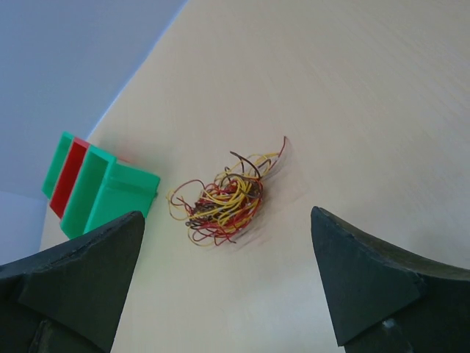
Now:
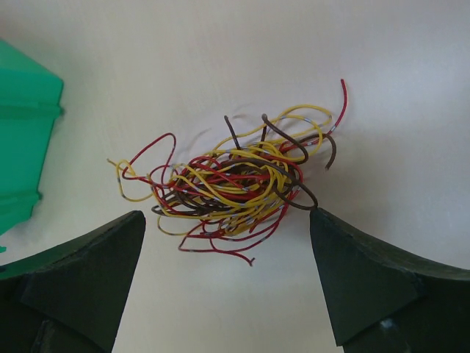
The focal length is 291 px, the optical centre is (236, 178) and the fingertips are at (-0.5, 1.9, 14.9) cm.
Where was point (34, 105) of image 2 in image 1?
[142, 186]
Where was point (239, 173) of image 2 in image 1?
[226, 187]
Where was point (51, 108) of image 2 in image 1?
[151, 191]
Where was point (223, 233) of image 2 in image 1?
[220, 229]
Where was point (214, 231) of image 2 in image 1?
[216, 229]
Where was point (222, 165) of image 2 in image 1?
[218, 186]
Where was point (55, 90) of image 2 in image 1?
[154, 182]
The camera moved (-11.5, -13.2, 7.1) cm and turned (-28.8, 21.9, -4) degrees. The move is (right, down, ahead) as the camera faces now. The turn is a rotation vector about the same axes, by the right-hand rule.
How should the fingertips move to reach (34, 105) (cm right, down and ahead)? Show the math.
In image 1: (142, 186)
Lens distortion: small
With the camera's turn undone = (142, 186) rotated by (28.8, -21.9, 4) degrees = (-32, -9)
Disparity in y = -9 − 105 = -114 px
Pixels from centre = -9 − 178 = -187 px
Depth = (focal length × move down − pixels from centre × move ahead) / disparity = (291 × (-13.2) − (-187) × 7.1) / (-114) = (-3841.2 − (-1327.7)) / (-114) = -2513.5 / (-114) = 22.0 cm
Right of the camera ≈ -15.5 cm
Down from the camera ≈ -5.6 cm
From the fingertips = (right, down, depth) − fingertips = (-15.5, -5.6, 22.0) − (-0.5, 1.9, 14.9) = (-15.0, -7.5, 7.1) cm
Between the fingers? no
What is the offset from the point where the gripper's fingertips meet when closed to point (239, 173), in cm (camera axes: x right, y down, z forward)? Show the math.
In image 1: (226, 187)
Lens distortion: small
With the camera's turn undone = (226, 187) rotated by (28.8, -21.9, 4) degrees = (100, 14)
Disparity in y = 14 − 173 = -159 px
Pixels from centre = 14 − 178 = -164 px
Depth = (focal length × move down − pixels from centre × move ahead) / disparity = (291 × (-13.2) − (-164) × 7.1) / (-159) = (-3841.2 − (-1164.4)) / (-159) = -2676.8 / (-159) = 16.8 cm
Right of the camera = (x − centre x) × depth / focal length = (239 − 236) × 16.8 / 291 = 0.2 cm
Down from the camera = (y − centre y) × depth / focal length = (173 − 178) × 16.8 / 291 = -0.3 cm
From the fingertips = (right, down, depth) − fingertips = (0.2, -0.3, 16.8) − (-0.5, 1.9, 14.9) = (0.7, -2.2, 1.9) cm
Between the fingers? no
